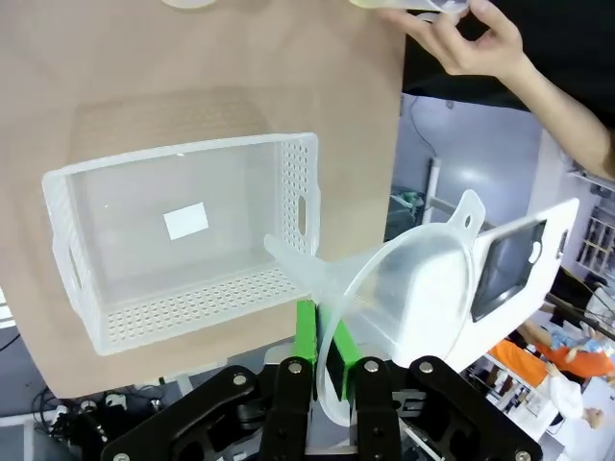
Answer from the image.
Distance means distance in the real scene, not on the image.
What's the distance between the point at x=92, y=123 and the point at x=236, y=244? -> Roughly 240 mm in a straight line.
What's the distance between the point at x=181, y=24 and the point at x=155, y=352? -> Roughly 431 mm in a straight line.
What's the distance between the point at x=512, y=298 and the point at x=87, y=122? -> Roughly 1350 mm in a straight line.
